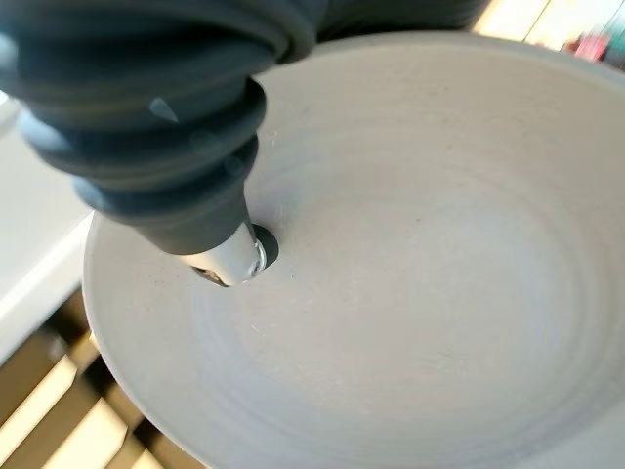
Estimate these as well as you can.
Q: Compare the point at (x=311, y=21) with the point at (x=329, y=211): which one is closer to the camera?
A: the point at (x=311, y=21)
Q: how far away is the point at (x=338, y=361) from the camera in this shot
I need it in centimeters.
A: 15.5 centimeters
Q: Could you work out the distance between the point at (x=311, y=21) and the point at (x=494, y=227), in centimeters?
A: 10.0 centimeters
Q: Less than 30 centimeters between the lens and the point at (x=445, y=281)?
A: yes
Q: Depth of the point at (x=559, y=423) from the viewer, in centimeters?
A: 13.1 centimeters
